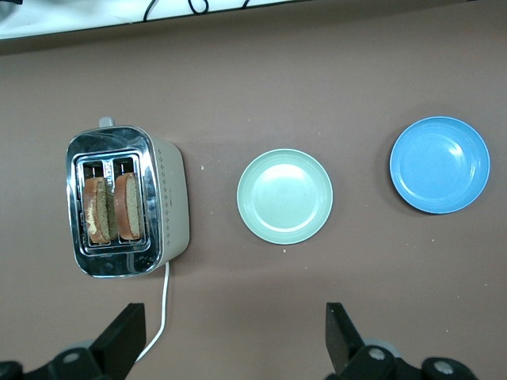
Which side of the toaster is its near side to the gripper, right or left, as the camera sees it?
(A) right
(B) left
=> A
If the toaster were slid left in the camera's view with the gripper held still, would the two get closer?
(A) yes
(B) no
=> B
